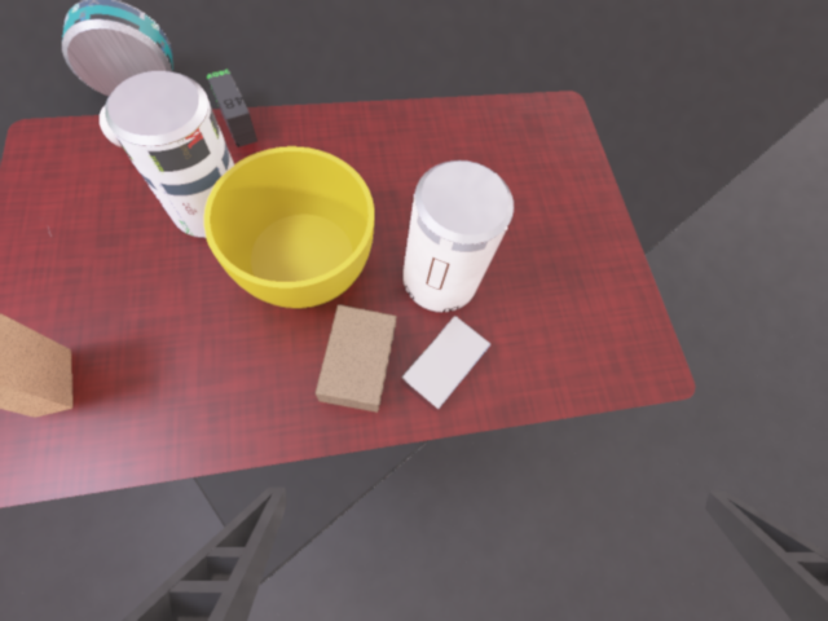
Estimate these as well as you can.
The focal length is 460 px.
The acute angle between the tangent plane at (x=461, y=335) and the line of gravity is 90 deg.
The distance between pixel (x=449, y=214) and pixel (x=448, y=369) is 12.8 cm.
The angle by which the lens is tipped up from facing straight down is 23 deg.
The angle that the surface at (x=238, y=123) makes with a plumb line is 0 deg.
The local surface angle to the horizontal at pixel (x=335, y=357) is 0 deg.
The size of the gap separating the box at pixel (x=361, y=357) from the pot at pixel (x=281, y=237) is 0.8 cm.
